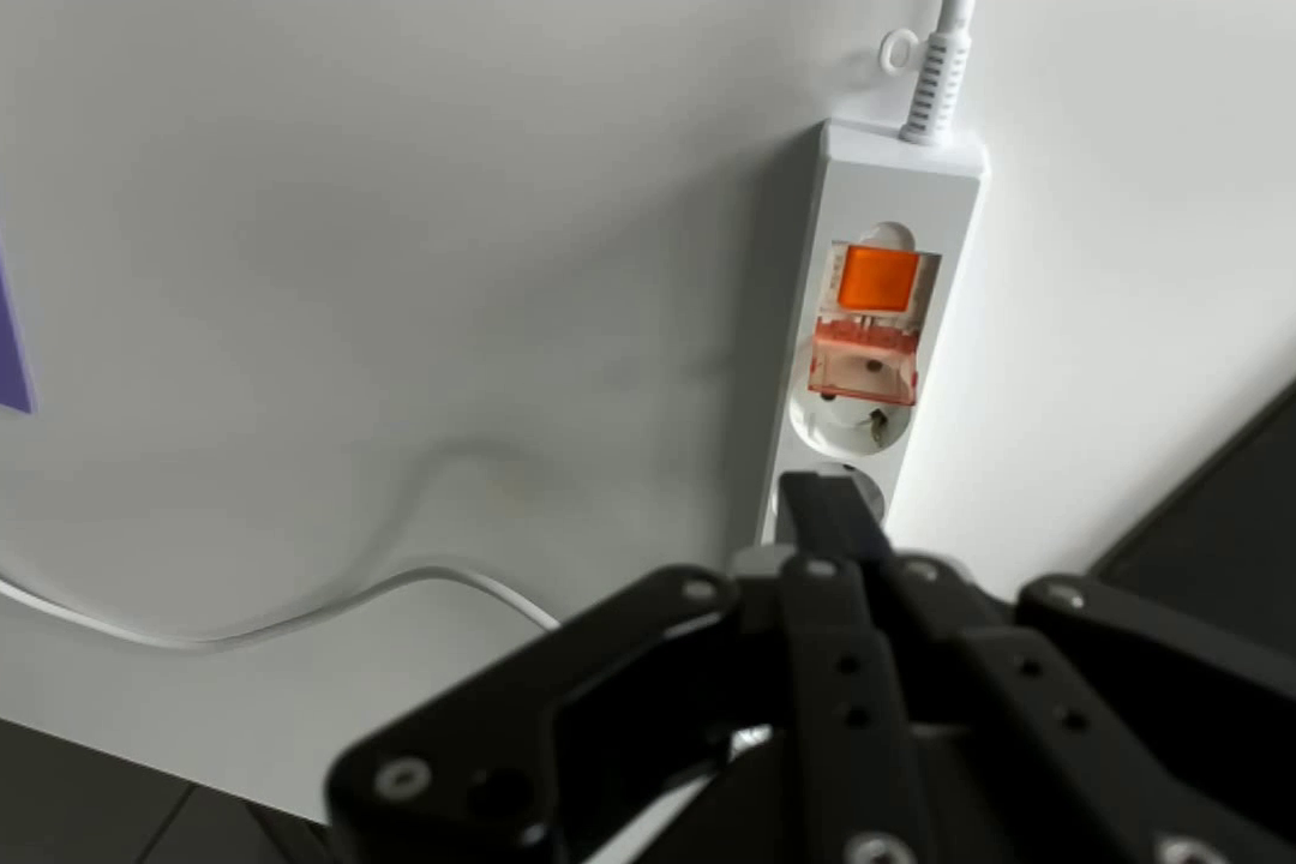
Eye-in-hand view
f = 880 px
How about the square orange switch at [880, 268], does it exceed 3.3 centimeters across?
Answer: No.
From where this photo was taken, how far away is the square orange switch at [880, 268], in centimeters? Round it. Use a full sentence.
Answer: From the viewpoint of this photo, the square orange switch at [880, 268] is 27 centimeters away.
